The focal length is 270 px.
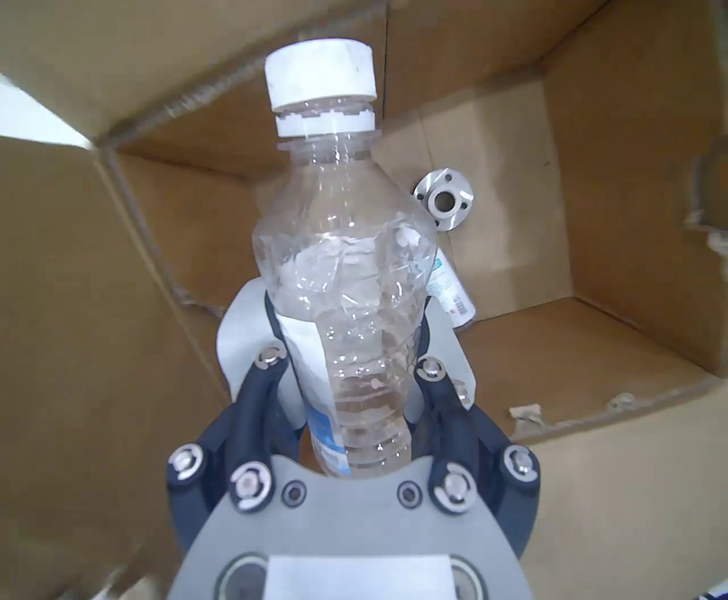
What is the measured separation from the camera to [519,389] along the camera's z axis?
19.9cm

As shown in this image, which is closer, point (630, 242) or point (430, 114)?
point (630, 242)

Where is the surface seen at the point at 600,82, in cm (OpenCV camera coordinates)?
(17.7, -15.8, 17.4)

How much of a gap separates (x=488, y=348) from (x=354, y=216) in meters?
0.227

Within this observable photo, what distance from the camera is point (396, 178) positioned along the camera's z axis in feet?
0.862

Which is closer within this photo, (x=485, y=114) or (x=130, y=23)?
(x=130, y=23)

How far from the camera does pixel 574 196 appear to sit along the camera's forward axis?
242 mm

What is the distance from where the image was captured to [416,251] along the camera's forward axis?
0.087 m

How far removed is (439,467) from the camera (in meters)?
0.063

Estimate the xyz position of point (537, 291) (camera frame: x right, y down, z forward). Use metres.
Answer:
(0.198, -0.012, 0.289)

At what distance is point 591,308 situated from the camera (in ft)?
0.836

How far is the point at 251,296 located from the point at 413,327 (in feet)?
0.220

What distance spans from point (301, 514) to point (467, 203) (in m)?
0.271

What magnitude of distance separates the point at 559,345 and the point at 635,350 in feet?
0.163

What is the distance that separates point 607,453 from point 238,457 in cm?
19.4

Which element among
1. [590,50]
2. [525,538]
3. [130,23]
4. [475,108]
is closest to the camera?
[525,538]

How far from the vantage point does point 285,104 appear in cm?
7.4

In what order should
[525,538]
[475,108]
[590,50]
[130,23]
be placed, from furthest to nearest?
[475,108]
[590,50]
[130,23]
[525,538]

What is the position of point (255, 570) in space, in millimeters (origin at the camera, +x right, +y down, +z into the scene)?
(-20, 55, 52)

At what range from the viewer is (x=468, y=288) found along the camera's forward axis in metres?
0.300

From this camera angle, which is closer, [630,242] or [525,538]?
[525,538]

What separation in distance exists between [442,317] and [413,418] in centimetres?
4.3

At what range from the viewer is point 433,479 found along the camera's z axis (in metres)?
0.062
